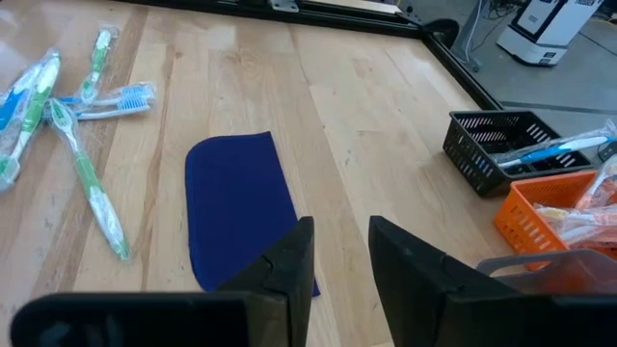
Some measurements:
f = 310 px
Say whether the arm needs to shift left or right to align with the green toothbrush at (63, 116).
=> left
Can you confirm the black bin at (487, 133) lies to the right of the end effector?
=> yes
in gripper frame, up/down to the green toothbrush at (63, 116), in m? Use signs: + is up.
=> +0.004
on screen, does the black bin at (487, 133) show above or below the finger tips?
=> above
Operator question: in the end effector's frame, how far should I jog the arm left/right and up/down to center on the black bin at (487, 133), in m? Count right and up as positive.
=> [+0.238, -0.042]
